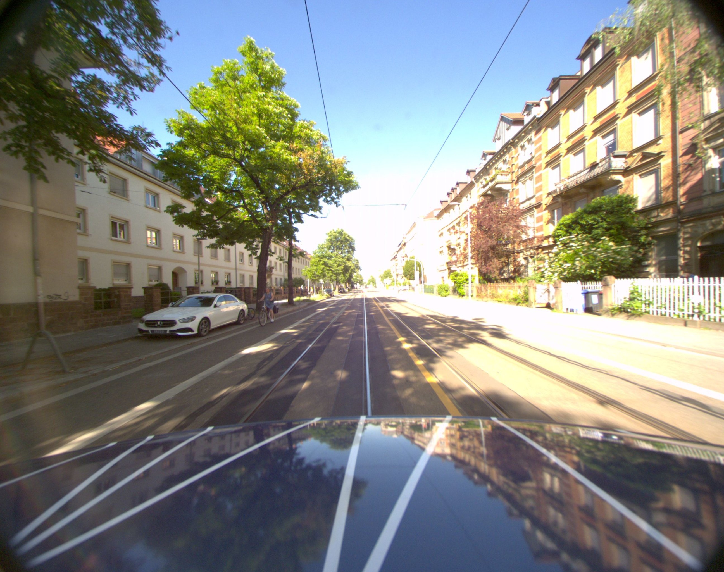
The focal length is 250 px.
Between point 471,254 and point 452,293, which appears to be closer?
point 471,254

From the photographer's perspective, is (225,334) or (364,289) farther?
(364,289)

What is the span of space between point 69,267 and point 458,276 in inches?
999

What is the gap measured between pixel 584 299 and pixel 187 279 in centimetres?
2916

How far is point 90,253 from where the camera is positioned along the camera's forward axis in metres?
15.3

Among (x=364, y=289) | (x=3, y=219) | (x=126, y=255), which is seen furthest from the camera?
(x=364, y=289)

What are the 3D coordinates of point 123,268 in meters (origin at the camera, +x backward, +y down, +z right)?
(-17.60, -1.41, -16.59)

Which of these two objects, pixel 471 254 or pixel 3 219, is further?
pixel 471 254

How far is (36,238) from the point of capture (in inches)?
320

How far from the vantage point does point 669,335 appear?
23.3ft

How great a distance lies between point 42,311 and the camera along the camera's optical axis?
8199mm

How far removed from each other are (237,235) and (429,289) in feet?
94.5

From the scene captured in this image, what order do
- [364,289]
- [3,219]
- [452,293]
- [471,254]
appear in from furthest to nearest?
1. [364,289]
2. [452,293]
3. [471,254]
4. [3,219]

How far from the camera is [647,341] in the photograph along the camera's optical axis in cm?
646

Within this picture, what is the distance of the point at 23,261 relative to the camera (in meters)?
7.83

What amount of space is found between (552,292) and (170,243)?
93.3 ft

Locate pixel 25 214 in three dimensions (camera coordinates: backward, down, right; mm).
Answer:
(-7851, -2306, -10423)

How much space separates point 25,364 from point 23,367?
55.7 inches

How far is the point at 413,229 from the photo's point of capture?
7985 cm

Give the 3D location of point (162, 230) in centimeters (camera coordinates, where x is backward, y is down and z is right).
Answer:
(-2083, -481, -1647)

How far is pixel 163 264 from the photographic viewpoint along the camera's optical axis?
68.5 ft

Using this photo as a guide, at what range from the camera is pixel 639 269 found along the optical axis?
47.1 feet

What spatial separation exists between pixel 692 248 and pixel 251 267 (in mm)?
40510
